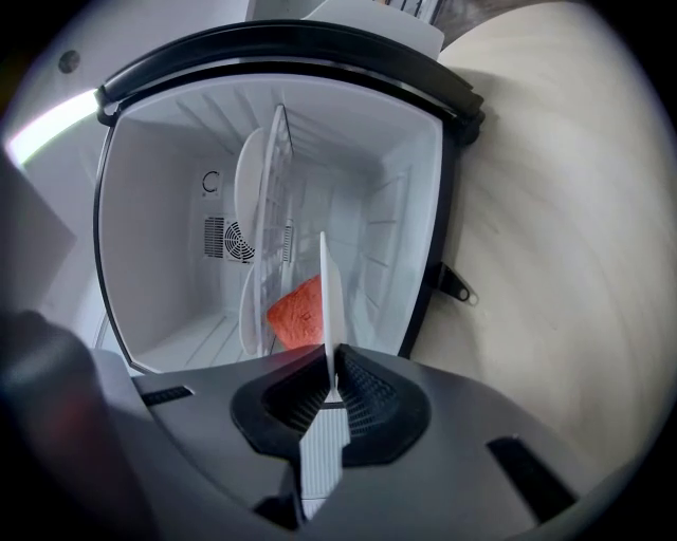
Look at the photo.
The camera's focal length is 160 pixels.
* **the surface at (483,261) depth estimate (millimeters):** 131
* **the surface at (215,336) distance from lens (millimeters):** 254
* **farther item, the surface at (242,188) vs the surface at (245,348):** surface at (245,348)
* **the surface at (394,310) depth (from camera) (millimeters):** 191
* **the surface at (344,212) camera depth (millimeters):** 331
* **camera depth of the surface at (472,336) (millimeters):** 132
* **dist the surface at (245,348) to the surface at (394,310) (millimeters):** 200
